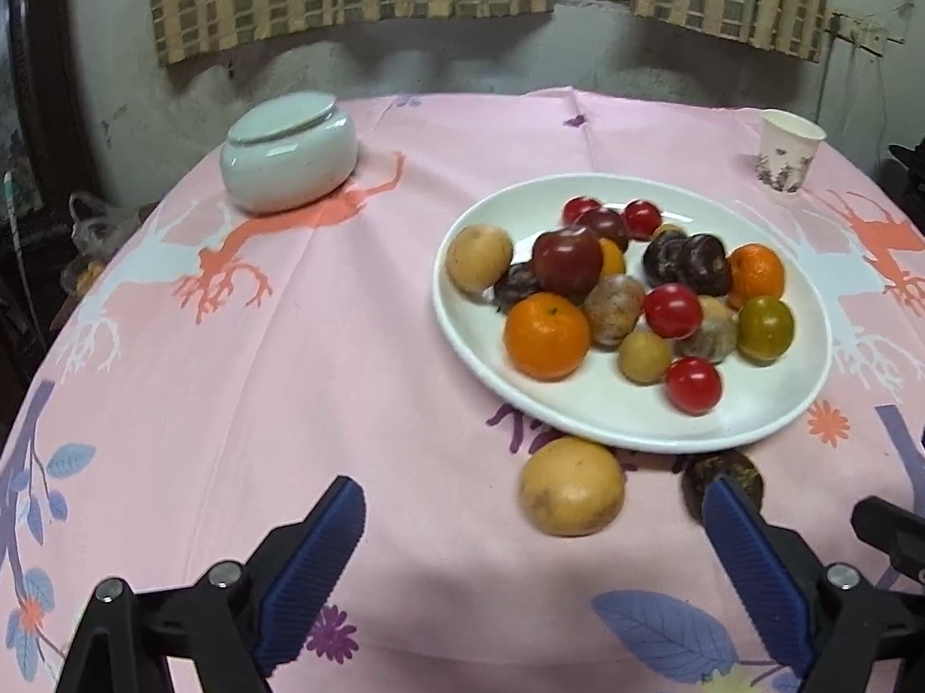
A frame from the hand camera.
The image puts the round pink-clothed table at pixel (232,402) at a depth of 22.7cm.
Weighing the pale lidded ceramic jar against the white plate for camera distance, the nearer is the white plate.
The depth at the paper cup is 38.4cm.
The real-world width of the tan round fruit is close to 4.6cm.
